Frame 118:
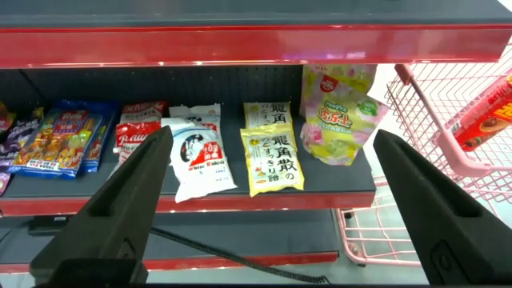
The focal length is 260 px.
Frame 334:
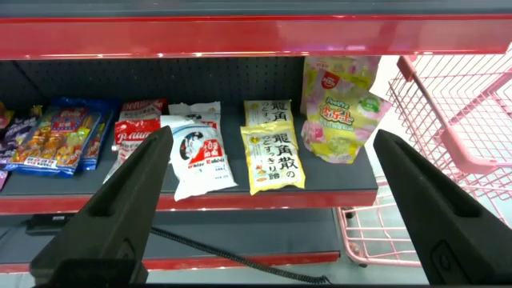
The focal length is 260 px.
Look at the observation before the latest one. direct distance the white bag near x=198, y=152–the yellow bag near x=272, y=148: 17.6 cm.
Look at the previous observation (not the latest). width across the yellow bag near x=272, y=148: 12.3 cm.
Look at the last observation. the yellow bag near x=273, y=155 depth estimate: 61.8 cm.
